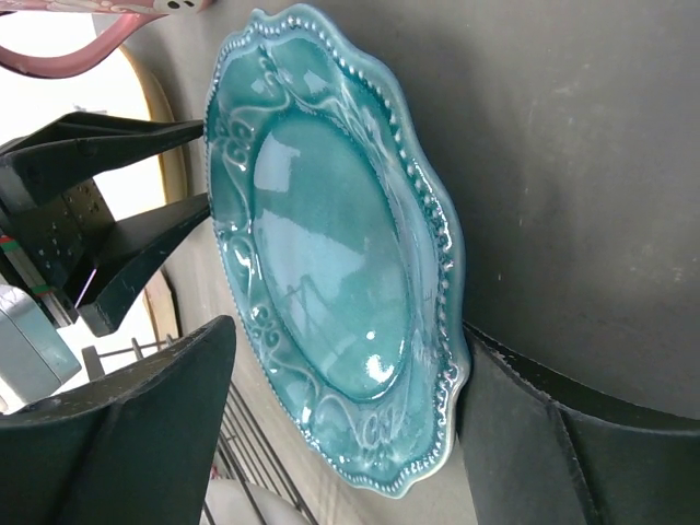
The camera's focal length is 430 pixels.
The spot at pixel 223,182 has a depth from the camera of 23.3 centimetres.
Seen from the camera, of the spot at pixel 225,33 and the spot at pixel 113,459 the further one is the spot at pixel 225,33.
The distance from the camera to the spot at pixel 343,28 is 15.0 centimetres.
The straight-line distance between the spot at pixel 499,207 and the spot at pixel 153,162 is 41.5 centimetres.
